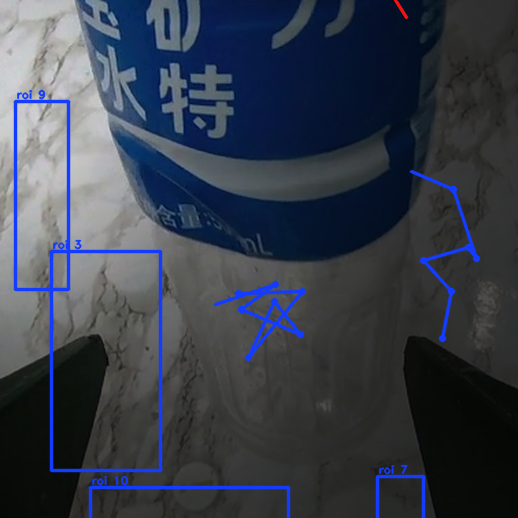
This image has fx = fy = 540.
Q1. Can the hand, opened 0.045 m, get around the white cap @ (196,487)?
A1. yes

